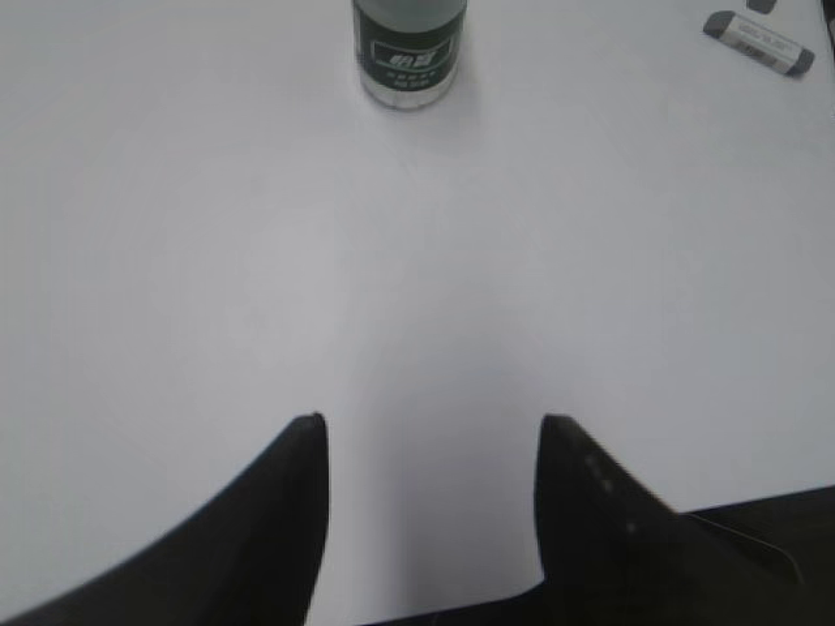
### If the end effector should aim straight at the bottle at x=407, y=38, what in-plane move is needed? Round it. Spell it out.
left by one centimetre, then up by eight centimetres

### Would the hand remain short of the bottle at x=407, y=38 following a 9 centimetres forward move along its axis?
yep

